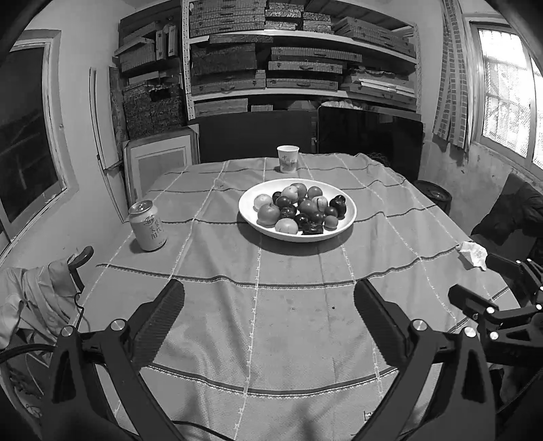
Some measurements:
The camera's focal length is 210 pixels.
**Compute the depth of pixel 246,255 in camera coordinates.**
Roughly 36.7 cm.

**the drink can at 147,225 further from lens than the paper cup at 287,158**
No.

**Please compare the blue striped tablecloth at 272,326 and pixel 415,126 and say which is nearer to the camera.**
The blue striped tablecloth at 272,326.

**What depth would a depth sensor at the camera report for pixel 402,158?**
Roughly 143.2 cm.

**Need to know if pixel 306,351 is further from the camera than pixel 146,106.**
No.

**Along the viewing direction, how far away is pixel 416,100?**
Roughly 122.2 cm.

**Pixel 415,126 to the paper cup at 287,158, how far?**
Roughly 145.5 cm.

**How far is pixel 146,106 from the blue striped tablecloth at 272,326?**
Roughly 175.6 cm.

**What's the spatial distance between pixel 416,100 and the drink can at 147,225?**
Roughly 203.4 cm.

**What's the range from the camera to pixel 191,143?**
Roughly 133.5 cm.

